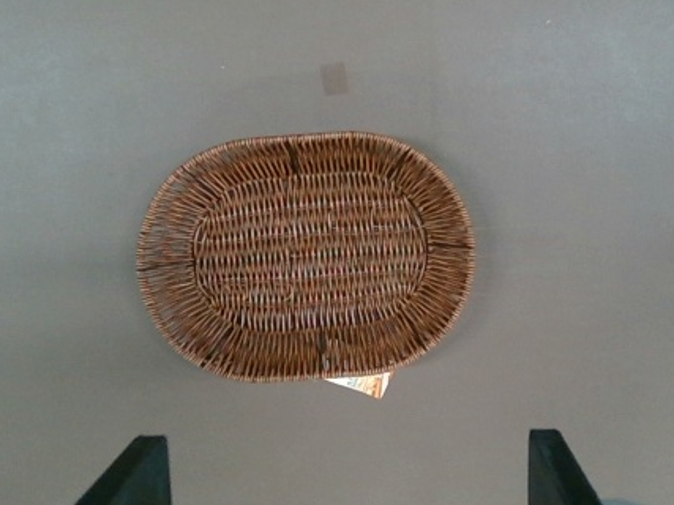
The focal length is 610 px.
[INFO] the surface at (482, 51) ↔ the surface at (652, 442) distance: 0.43 meters
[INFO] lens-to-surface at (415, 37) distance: 0.55 meters
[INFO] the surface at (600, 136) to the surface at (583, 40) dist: 0.09 meters
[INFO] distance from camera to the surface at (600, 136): 0.56 meters
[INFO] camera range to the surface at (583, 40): 0.54 meters
